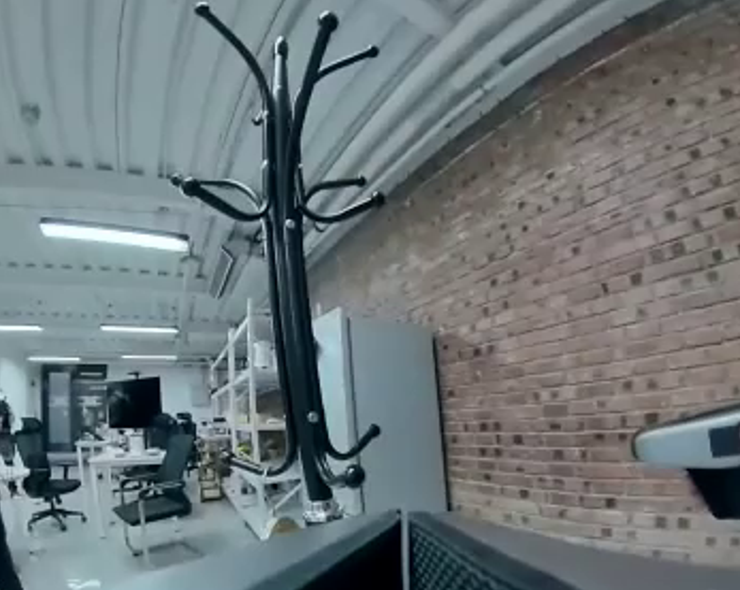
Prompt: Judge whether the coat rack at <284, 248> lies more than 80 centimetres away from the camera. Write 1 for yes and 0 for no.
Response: 0

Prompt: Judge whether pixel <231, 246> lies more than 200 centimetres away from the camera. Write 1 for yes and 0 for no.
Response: 1

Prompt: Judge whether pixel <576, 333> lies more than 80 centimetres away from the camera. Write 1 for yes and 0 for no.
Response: 1

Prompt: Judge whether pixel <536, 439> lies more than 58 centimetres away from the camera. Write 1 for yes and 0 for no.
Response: 1

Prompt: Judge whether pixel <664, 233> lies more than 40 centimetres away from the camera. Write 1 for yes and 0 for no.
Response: 1

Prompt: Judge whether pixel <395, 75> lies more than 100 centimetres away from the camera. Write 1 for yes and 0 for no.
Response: 1

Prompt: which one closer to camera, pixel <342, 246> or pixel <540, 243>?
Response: pixel <540, 243>

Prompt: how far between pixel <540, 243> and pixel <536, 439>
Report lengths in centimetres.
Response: approximately 81.7 centimetres

